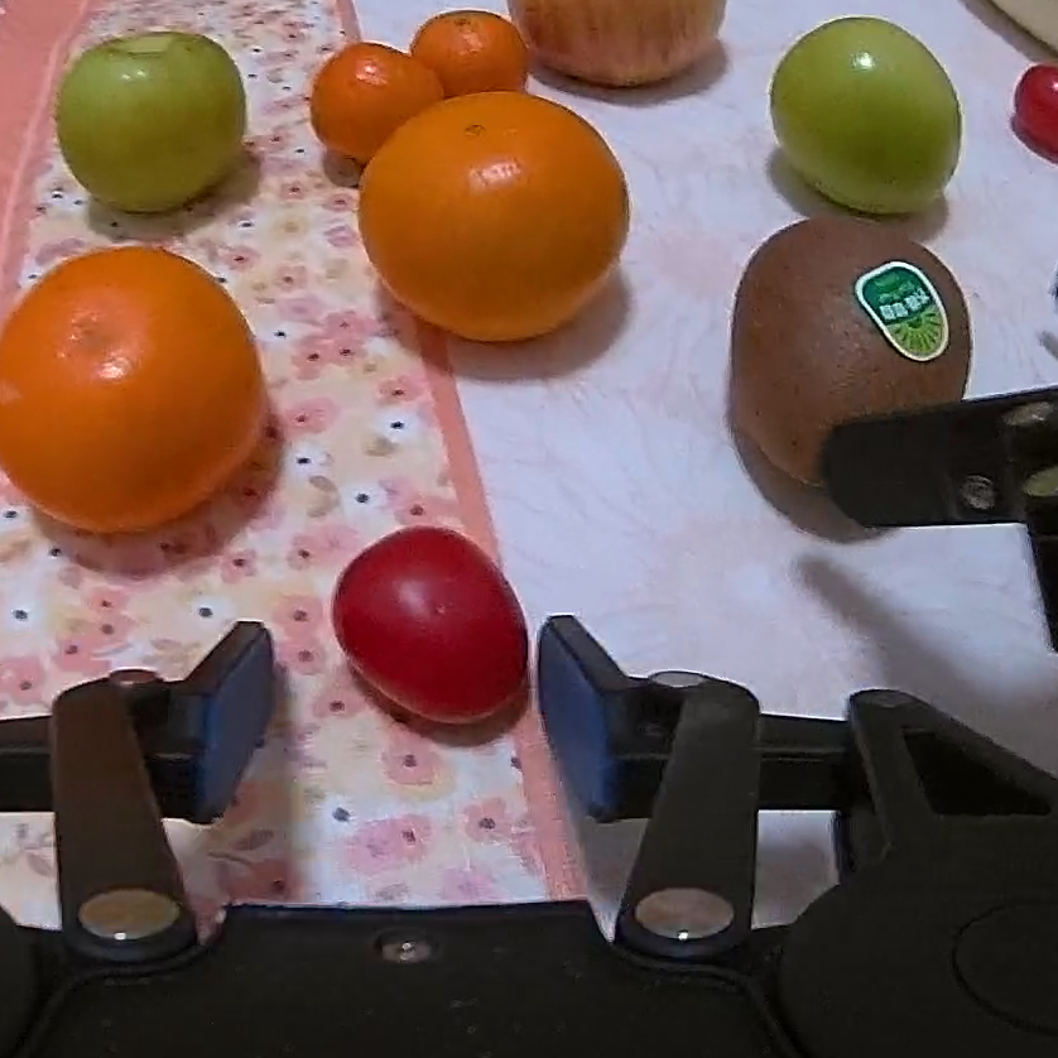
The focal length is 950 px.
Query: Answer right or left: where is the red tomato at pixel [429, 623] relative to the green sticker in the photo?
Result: Left.
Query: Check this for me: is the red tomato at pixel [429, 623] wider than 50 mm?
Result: No.
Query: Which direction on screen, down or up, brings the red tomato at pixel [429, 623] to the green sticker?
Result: Up.
